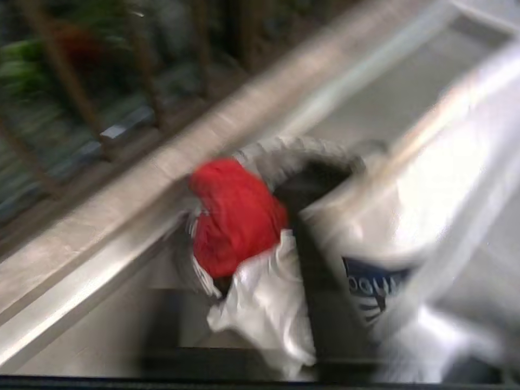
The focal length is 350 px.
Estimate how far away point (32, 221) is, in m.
0.681
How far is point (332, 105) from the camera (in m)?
1.103
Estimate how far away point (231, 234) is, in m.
0.604
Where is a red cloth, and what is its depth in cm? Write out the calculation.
Position in the image: (242, 222)
Endpoints: (195, 235), (266, 186)
Apparent size = √((266 - 195)² + (235 - 186)²) = 86 px
Actual size ≈ 15.7 cm
Distance from the camera = focal length · actual size / apparent size = 350 · 15.7 / 86 = 63.9 cm
